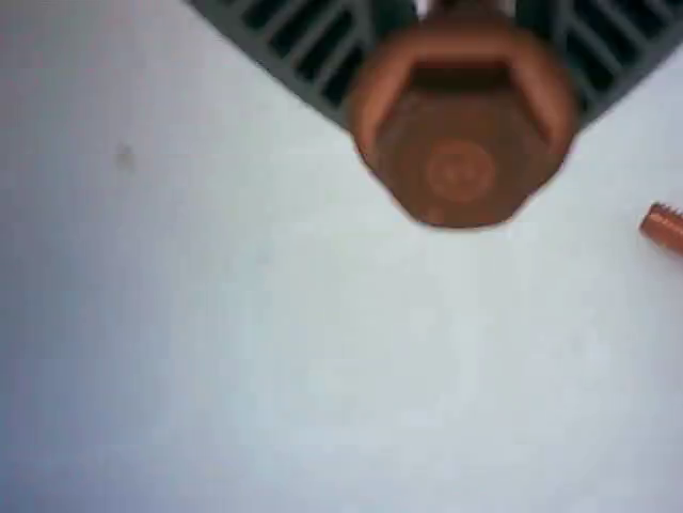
Query: distance from camera to the spot at 205,241, in cm?
Result: 24 cm
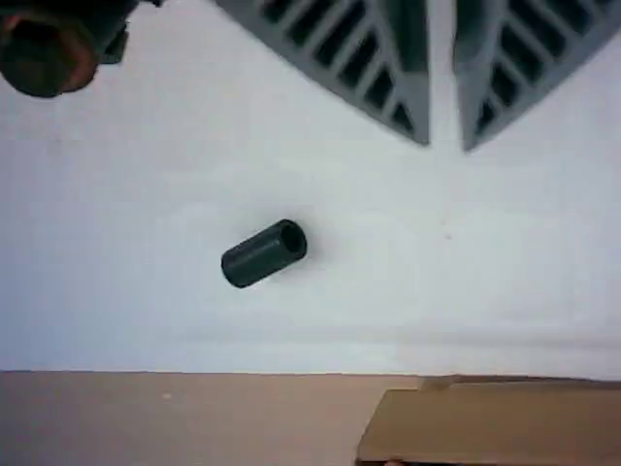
Query: distance from camera to the spot at 111,321, in cm?
Result: 25 cm
